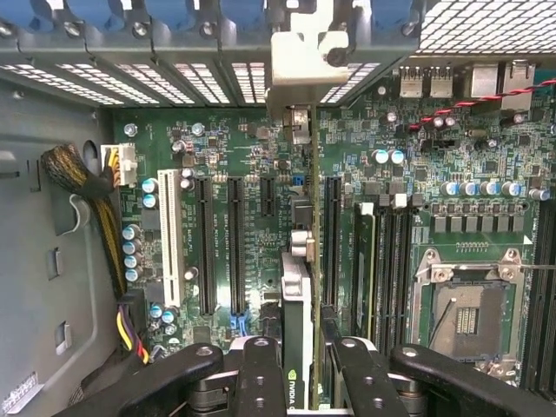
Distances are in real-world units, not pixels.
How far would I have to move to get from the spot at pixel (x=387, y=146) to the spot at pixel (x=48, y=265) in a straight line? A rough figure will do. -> ~20 cm
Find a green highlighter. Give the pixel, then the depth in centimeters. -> I can't answer that: there isn't a green highlighter in the photo.
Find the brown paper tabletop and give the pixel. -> I don't see any brown paper tabletop in this image.
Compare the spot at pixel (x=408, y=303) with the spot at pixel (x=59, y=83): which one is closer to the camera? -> The spot at pixel (x=59, y=83)
